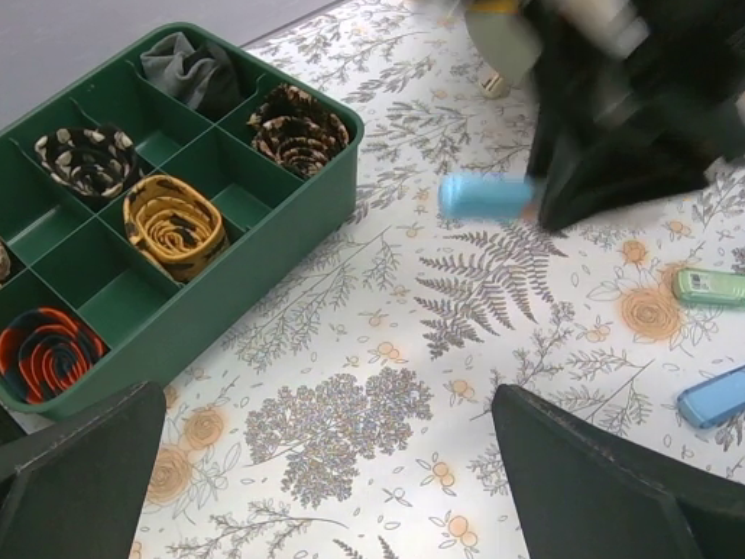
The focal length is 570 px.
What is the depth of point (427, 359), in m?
0.410
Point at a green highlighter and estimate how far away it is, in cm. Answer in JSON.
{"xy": [699, 287], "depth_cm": 40.5}
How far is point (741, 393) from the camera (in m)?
0.365
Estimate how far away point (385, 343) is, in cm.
41.9
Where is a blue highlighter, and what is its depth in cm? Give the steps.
Location: (467, 196)
Opposite edges: (439, 196), (535, 196)
Span in the image = 535 − 439 = 96 px
Actual span ≈ 5.0 cm
Distance = focal length × actual span ÷ span in the image = 570 × 5.0 ÷ 96 = 29.7 cm
